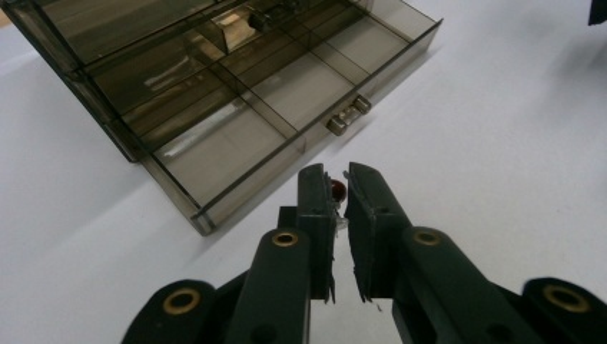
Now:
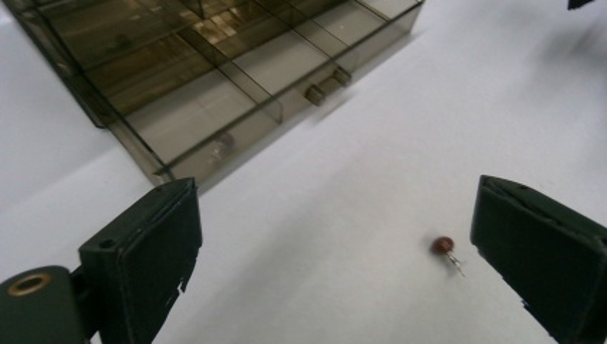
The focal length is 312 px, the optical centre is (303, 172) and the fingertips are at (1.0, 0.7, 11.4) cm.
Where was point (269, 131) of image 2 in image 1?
[294, 160]
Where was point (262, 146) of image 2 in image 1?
[287, 176]
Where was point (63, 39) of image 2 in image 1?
[103, 91]
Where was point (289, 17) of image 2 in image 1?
[308, 41]
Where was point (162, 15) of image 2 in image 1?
[191, 55]
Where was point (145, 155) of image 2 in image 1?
[182, 197]
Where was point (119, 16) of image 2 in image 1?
[152, 64]
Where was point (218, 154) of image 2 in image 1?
[248, 189]
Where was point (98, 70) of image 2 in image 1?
[131, 112]
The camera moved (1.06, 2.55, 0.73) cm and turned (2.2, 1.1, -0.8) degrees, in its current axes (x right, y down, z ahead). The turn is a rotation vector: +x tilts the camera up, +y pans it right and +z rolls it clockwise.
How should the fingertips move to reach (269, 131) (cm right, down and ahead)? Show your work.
In image 1: (294, 160)
Lens distortion: small
With the camera's turn undone = (294, 160) rotated by (-2.2, -1.1, 0.8) degrees = (288, 172)
Disparity in y = 172 - 131 = 41 px
Pixels from centre = 172 - 172 = 0 px
Depth = (focal length * move down - pixels from centre * move ahead) / disparity = (312 * 2.55 - 0 * 0.73) / 41 = (795.6 - 0) / 41 = 795.6 / 41 = 19.4 cm
Right of the camera = (x - centre x) * depth / focal length = (269 - 303) * 19.4 / 312 = -2.1 cm
Down from the camera = (y - centre y) * depth / focal length = (131 - 172) * 19.4 / 312 = -2.5 cm
Offset = (right, down, depth) - fingertips = (-2.1, -2.5, 19.4) - (1.0, 0.7, 11.4) = (-3.1, -3.2, 8.0) cm
Would closing now pinch that exact spot? no
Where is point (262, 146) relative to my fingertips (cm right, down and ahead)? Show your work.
In image 1: (287, 176)
Lens distortion: small
With the camera's turn undone = (287, 176) rotated by (-2.2, -1.1, 0.8) degrees = (281, 188)
Disparity in y = 188 - 146 = 42 px
Pixels from centre = 188 - 172 = 16 px
Depth = (focal length * move down - pixels from centre * move ahead) / disparity = (312 * 2.55 - 16 * 0.73) / 42 = (795.6 - 11.68) / 42 = 783.92 / 42 = 18.7 cm
Right of the camera = (x - centre x) * depth / focal length = (262 - 303) * 18.7 / 312 = -2.5 cm
Down from the camera = (y - centre y) * depth / focal length = (146 - 172) * 18.7 / 312 = -1.6 cm
Offset = (right, down, depth) - fingertips = (-2.5, -1.6, 18.7) - (1.0, 0.7, 11.4) = (-3.5, -2.3, 7.3) cm
Would closing now pinch that exact spot? no
